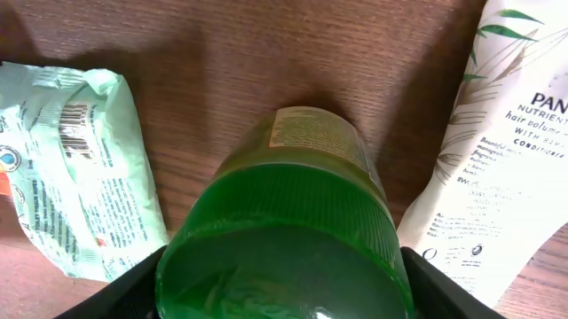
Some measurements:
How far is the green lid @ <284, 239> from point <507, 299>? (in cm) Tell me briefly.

distance from the green lid @ <284, 239> to point <507, 299> is roughly 18.0 centimeters

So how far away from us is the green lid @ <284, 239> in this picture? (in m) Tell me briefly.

Along the camera's viewing axis, the green lid @ <284, 239> is 0.060 meters out.

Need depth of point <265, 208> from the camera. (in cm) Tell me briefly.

In camera coordinates, point <265, 208> has a depth of 6.2 centimeters.

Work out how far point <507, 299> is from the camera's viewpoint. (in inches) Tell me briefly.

The depth of point <507, 299> is 6.5 inches.

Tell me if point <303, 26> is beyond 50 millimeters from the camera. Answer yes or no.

Yes.

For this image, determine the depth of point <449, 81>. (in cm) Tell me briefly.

The camera is separated from point <449, 81> by 11.9 centimeters.

